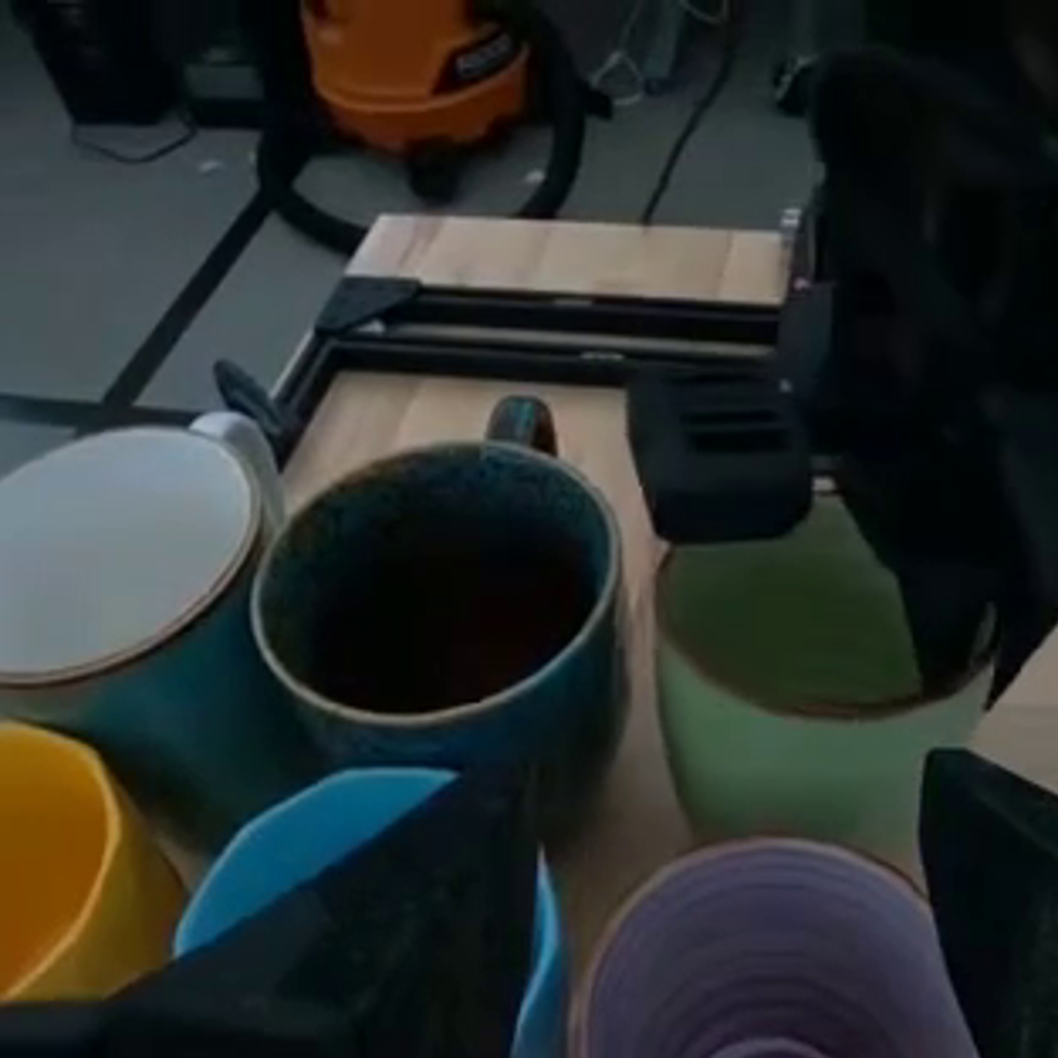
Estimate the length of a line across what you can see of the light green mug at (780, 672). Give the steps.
Real size ≈ 8.1 cm
Opposite edges: (657, 672), (985, 672)
Apparent size = 985 − 657 = 328 px
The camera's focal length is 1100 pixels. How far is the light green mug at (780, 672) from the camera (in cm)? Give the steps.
Distance from the camera = focal length × real size ÷ apparent size = 1100 × 8.1 ÷ 328 = 27.2 cm
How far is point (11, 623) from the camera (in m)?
0.287
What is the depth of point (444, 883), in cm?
7.5
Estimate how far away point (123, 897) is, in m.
0.270
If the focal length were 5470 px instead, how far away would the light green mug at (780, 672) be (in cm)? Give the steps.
Distance from the camera = focal length × real size ÷ apparent size = 5470 × 8.1 ÷ 328 = 135.1 cm
